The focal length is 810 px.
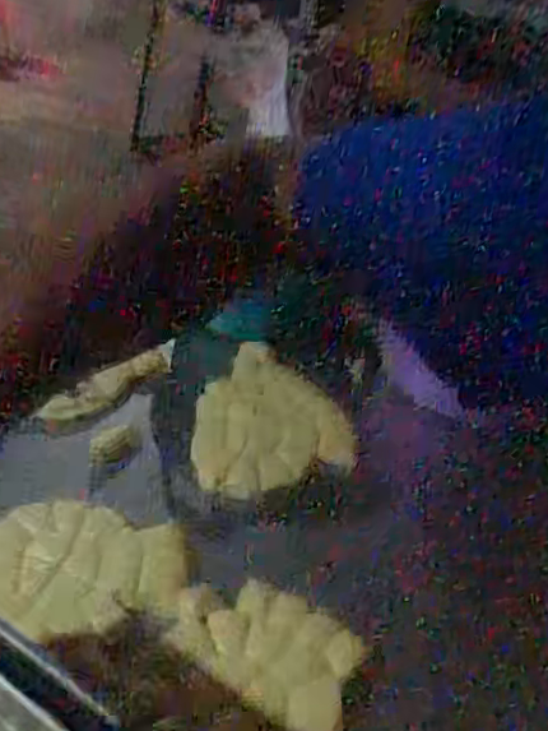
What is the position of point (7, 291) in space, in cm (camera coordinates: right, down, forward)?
(-13.7, -3.8, 41.2)

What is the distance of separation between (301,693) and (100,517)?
252 mm

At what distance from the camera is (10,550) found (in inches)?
27.50

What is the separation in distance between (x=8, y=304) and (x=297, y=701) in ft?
1.258

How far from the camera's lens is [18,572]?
68.5 cm

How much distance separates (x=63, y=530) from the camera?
0.727 m

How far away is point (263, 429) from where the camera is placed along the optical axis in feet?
2.814

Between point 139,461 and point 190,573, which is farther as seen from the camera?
point 139,461

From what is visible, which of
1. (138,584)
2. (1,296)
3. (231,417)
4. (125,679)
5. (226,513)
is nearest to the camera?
(1,296)

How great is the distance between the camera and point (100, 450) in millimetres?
794

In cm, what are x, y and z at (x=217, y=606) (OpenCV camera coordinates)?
(-4.8, 20.4, 67.1)

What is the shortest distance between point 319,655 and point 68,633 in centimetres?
20.5

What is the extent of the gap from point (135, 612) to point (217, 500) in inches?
6.03

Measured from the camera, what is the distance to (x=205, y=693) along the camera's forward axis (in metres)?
0.609

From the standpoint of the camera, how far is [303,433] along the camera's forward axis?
856mm

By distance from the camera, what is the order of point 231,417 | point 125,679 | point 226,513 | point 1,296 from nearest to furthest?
1. point 1,296
2. point 125,679
3. point 226,513
4. point 231,417

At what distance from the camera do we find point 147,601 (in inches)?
26.63

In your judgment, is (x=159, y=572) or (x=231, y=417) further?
(x=231, y=417)

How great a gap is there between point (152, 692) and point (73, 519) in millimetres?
195

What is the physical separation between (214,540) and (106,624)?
0.437 ft

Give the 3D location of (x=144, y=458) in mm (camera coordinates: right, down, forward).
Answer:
(-130, 94, 800)

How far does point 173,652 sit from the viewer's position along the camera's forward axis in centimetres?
63.5

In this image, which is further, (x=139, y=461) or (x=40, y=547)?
(x=139, y=461)
